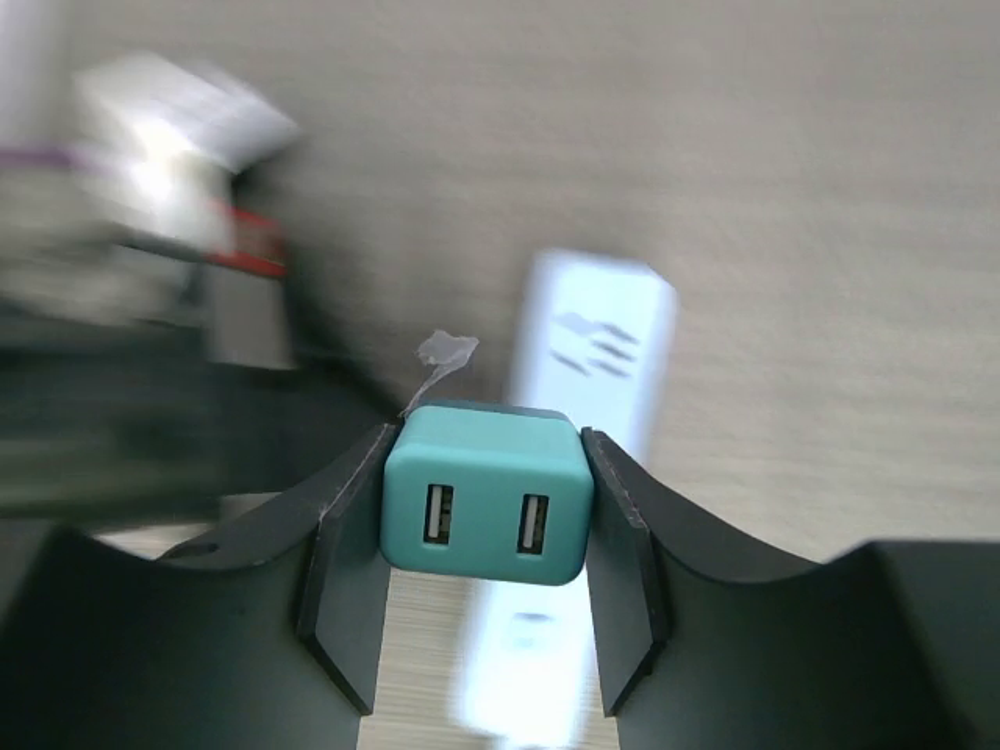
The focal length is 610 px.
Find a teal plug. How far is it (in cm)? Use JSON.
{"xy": [488, 491], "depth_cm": 11.3}
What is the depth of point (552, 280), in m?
0.21
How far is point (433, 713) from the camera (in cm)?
24.5
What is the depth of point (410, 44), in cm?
24.1
